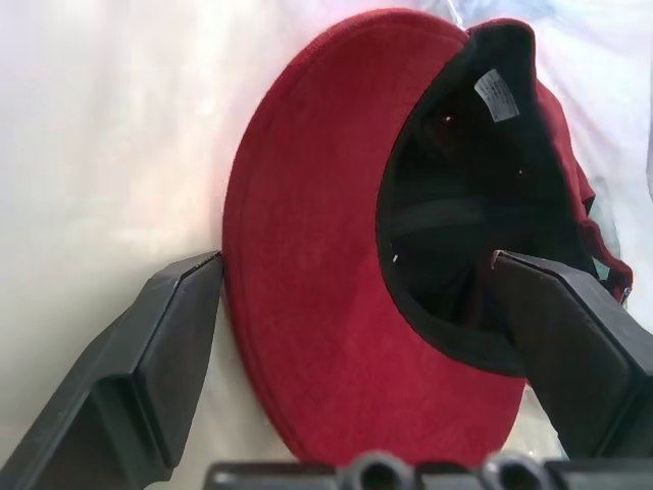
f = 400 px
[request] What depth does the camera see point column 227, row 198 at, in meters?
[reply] I'd estimate 0.104 m.
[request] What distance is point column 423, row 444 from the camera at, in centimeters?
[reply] 14.5 cm from the camera.
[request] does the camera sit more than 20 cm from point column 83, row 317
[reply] Nope.
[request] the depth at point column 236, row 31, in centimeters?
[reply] Roughly 11.4 cm.
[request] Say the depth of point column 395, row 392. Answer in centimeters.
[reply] Approximately 14.6 cm.
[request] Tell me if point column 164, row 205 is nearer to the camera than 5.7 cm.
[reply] Nope.
